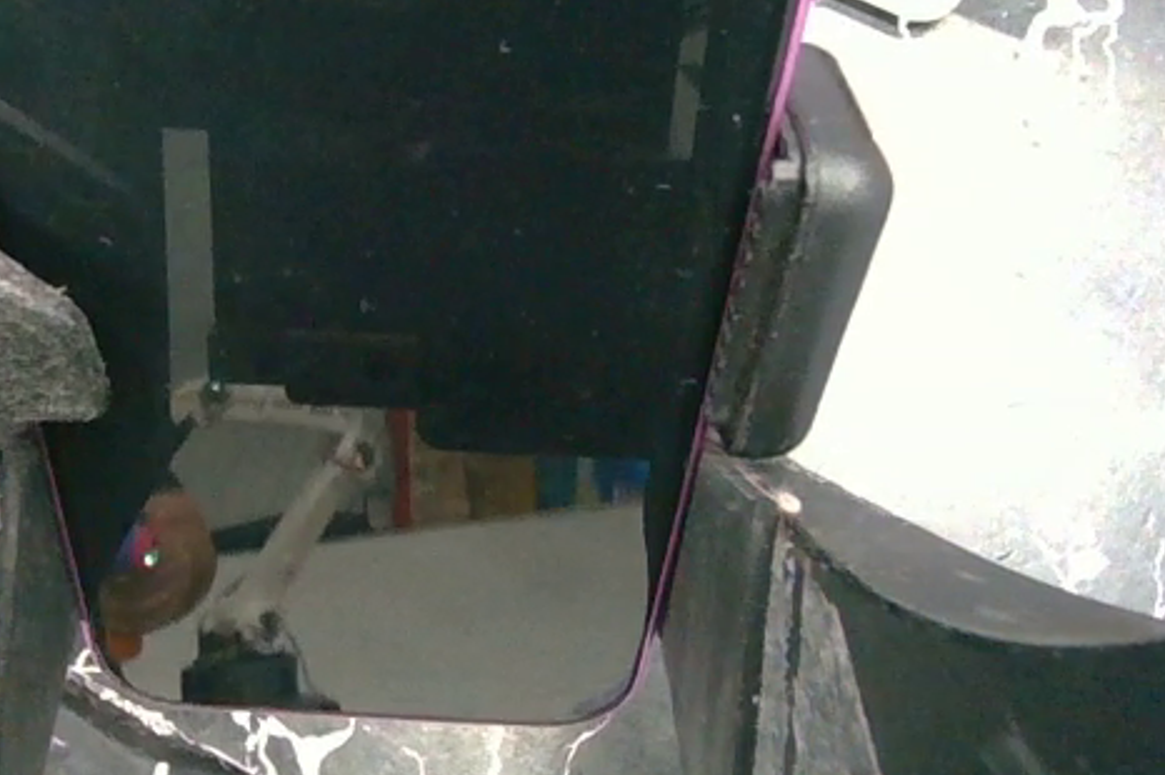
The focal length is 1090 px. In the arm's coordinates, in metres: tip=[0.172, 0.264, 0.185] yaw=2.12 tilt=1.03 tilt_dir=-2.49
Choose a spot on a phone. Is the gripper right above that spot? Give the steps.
Phone: at (346, 118)
Where the gripper would land: (375, 407)
Gap right in the picture ~ 0.011 m (as if seen from straight overhead; perspective puts the point's pixel left of the landing spot)
Gap up in the picture ~ 0.022 m
Picture right, in the arm's axes = (cos(yaw), sin(yaw)) = (cos(2.12), sin(2.12)) = (-0.522, 0.853)
Picture up, in the arm's axes = (-sin(yaw), cos(yaw)) = (-0.853, -0.522)
Move = gap right * picture right + gap up * picture up = 0.011 * (-0.522, 0.853) + 0.022 * (-0.853, -0.522) = (-0.025, -0.002) m
Goal = tip + move = (0.172, 0.264) + (-0.025, -0.002) = (0.147, 0.262) m
Length of the move = sqrt((-0.025)**2 + (-0.002)**2) = 0.025 m
Lined up (within 0.02 m)? 0.025 >= 0.02, so no
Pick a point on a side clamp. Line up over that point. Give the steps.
Side clamp: at (808, 268)
Where the gripper would land: (375, 407)
Gap right in the picture ~ 0.051 m
Gap up in the picture ~ 0.010 m
Picture right, in the arm's axes = (cos(yaw), sin(yaw)) = (cos(2.12), sin(2.12)) = (-0.522, 0.853)
Picture up, in the arm's axes = (-sin(yaw), cos(yaw)) = (-0.853, -0.522)
Move = gap right * picture right + gap up * picture up = 0.051 * (-0.522, 0.853) + 0.010 * (-0.853, -0.522) = (-0.035, 0.038) m
Goal = tip + move = (0.172, 0.264) + (-0.035, 0.038) = (0.137, 0.302) m
Length of the move = sqrt((-0.035)**2 + 0.038**2) = 0.052 m
Lined up before moving (within 0.02 m)? 0.052 >= 0.02, so no
